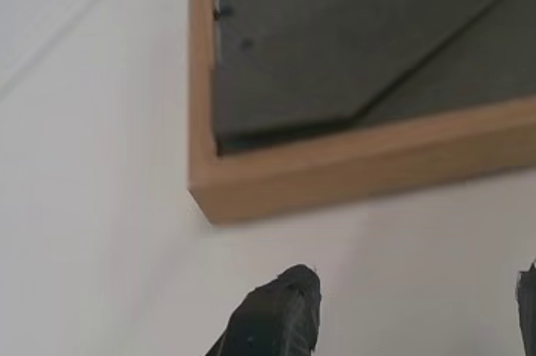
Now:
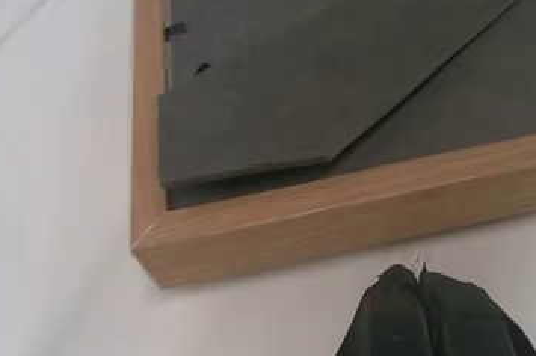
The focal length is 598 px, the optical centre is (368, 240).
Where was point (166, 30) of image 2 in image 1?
[216, 13]
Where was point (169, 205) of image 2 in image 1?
[219, 153]
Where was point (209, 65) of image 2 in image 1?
[251, 41]
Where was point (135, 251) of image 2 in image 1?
[191, 190]
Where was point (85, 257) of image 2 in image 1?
[149, 200]
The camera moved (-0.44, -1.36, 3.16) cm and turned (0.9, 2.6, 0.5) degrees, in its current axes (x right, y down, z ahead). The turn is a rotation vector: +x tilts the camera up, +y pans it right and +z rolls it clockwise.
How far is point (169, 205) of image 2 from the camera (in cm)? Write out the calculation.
Same point in image 1: (219, 153)
Lens distortion: small
Corrected for the turn = (219, 153) rotated by (-0.9, -2.6, -0.5) degrees = (189, 163)
Parallax in y = 163 - 205 = -42 px
Pixels from centre = 163 - 240 = -77 px
Depth = (focal length · move down - pixels from centre · move ahead) / parallax = (598 · (-1.36) - (-77) · 3.16) / (-42) = (-813.28 - (-243.32)) / (-42) = -569.96 / (-42) = 13.6 cm
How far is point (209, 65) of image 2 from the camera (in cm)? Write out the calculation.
Same point in image 1: (251, 41)
Lens distortion: small
Corrected for the turn = (251, 41) rotated by (-0.9, -2.6, -0.5) degrees = (222, 51)
Parallax in y = 51 - 65 = -14 px
Pixels from centre = 51 - 240 = -189 px
Depth = (focal length · move down - pixels from centre · move ahead) / parallax = (598 · (-1.36) - (-189) · 3.16) / (-14) = (-813.28 - (-597.24)) / (-14) = -216.04 / (-14) = 15.4 cm
